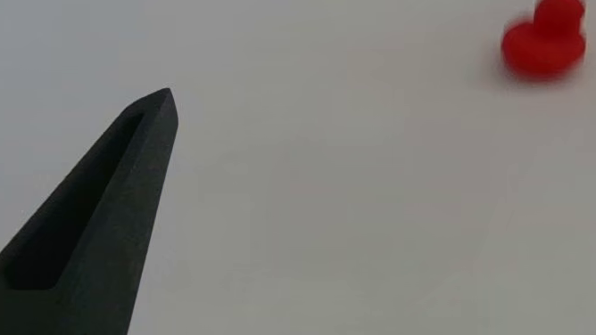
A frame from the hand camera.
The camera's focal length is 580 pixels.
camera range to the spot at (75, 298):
7.7 centimetres
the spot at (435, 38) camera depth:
36.2 centimetres
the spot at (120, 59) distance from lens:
39.3 centimetres
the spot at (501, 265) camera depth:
24.2 centimetres
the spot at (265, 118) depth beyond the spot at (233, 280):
7.2 centimetres
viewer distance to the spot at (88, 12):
44.4 centimetres
